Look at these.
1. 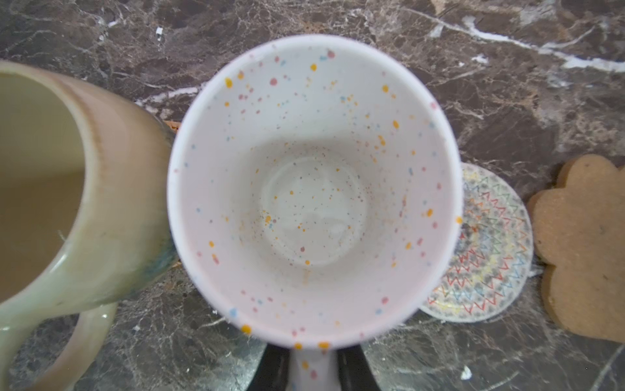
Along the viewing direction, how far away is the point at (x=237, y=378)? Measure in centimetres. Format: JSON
{"value_cm": 15.4}
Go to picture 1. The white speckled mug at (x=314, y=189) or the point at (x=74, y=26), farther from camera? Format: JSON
{"value": "point at (x=74, y=26)"}
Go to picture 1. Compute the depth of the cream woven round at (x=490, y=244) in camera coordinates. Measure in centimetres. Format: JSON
{"value_cm": 15.6}
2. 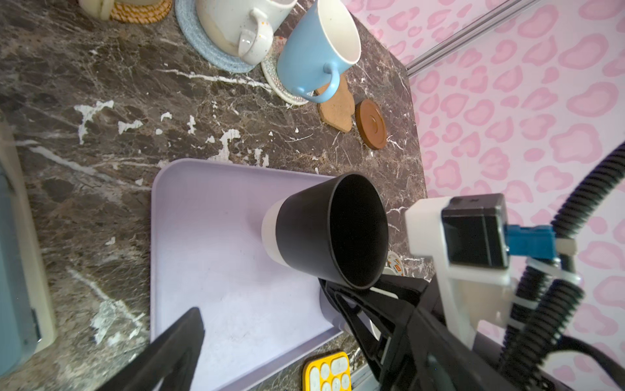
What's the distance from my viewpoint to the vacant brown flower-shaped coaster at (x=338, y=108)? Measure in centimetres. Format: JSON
{"value_cm": 42.3}
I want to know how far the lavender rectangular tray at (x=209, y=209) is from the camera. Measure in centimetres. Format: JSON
{"value_cm": 23.7}
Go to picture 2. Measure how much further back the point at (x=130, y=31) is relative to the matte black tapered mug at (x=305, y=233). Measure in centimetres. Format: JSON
{"value_cm": 4.9}
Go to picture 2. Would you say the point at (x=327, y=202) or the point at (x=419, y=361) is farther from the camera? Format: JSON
{"value": "point at (x=327, y=202)"}
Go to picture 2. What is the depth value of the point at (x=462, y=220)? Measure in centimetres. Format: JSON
{"value_cm": 11.4}
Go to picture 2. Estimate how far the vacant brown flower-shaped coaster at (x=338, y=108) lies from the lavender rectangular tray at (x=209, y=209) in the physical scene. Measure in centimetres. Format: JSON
{"value_cm": 30.4}
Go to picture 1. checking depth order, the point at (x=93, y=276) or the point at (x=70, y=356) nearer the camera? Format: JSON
{"value": "point at (x=93, y=276)"}
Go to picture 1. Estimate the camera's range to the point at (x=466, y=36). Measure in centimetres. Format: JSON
{"value_cm": 18.2}
